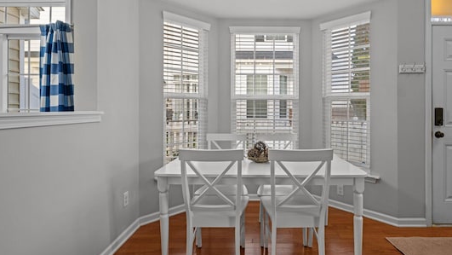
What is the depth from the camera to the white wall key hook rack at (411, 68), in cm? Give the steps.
Edges: (398, 68), (425, 68)
True size across the view ≈ 28.3 cm
Apparent size = 425 − 398 = 27 px
Focal length ≈ 290 px
Depth = focal length × true size / apparent size = 290 × 28.3 / 27 = 304.0 cm
